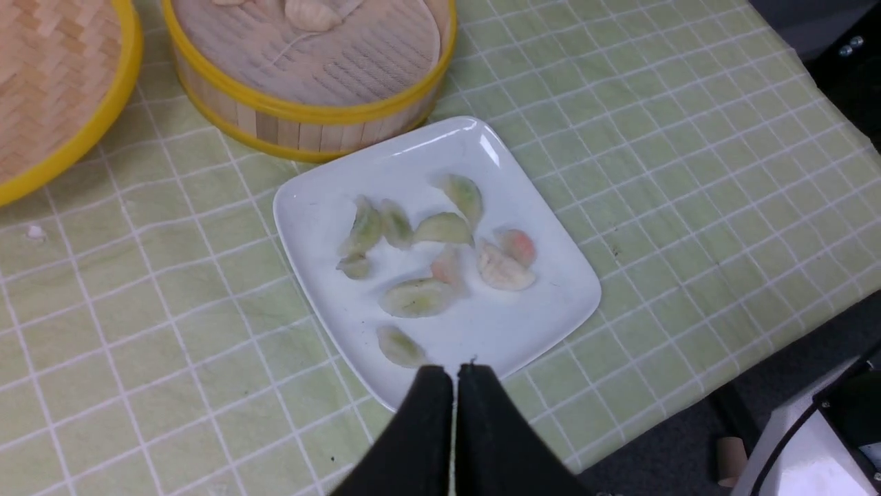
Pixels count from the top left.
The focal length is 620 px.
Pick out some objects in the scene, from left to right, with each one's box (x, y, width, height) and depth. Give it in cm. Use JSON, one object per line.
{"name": "round bamboo steamer", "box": [0, 0, 143, 205], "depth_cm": 49.7}
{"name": "round bamboo steamer", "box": [162, 0, 295, 163], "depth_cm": 52.2}
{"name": "white square plate", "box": [274, 117, 326, 293], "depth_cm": 53.3}
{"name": "white dumpling", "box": [336, 254, 36, 26], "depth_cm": 51.6}
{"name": "white dumpling", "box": [338, 196, 45, 61], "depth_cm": 52.2}
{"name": "white dumpling", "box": [376, 325, 52, 44], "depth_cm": 49.1}
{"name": "white dumpling", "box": [379, 278, 77, 40], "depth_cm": 51.2}
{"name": "white dumpling", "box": [379, 199, 34, 50], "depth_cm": 53.8}
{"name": "white dumpling", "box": [413, 212, 61, 34], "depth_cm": 54.8}
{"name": "white dumpling", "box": [430, 244, 37, 52], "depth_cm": 54.1}
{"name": "white dumpling", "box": [436, 174, 48, 56], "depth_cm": 57.1}
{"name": "white dumpling", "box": [478, 240, 58, 51], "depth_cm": 53.7}
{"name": "white dumpling", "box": [495, 229, 42, 39], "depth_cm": 55.9}

